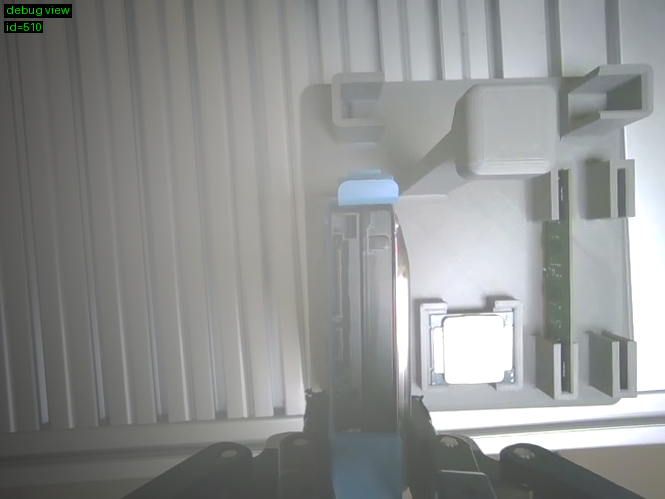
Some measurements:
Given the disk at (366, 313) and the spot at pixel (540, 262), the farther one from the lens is the spot at pixel (540, 262).
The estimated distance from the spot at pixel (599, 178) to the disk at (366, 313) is 8.5 inches.
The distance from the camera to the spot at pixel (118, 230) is 10.7 inches.
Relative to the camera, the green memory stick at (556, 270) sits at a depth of 9.9 inches.
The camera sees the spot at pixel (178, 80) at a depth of 10.6 inches.
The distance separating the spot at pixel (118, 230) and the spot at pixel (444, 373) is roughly 9.1 inches.
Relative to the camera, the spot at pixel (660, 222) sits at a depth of 10.6 inches.
